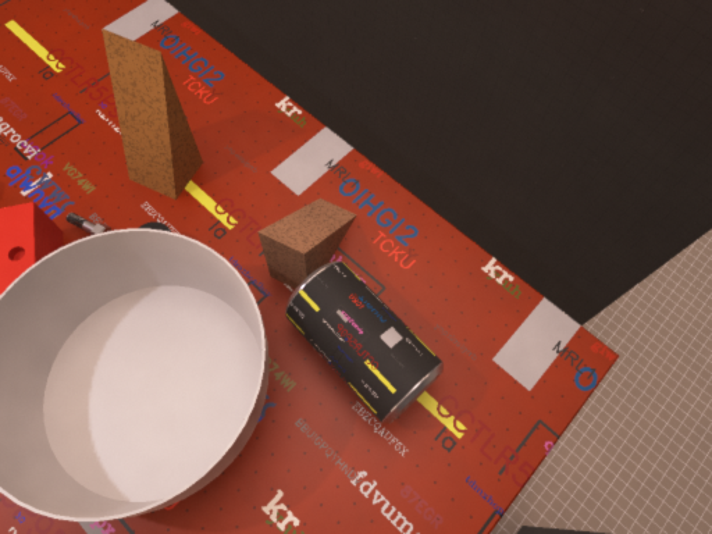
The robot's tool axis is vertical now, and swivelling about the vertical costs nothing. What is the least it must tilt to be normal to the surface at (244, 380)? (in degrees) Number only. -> 0
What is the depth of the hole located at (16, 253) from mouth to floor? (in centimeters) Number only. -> 0.8
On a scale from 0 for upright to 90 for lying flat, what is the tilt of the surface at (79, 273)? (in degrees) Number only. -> 5
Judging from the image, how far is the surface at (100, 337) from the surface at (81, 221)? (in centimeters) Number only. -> 11.2
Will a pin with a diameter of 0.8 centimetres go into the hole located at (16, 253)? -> yes
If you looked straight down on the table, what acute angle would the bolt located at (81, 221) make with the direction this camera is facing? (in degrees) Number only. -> 67
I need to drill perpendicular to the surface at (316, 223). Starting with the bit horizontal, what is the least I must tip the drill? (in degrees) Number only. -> 47
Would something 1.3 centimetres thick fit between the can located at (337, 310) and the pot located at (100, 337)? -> yes
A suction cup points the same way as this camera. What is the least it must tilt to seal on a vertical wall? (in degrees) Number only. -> 66
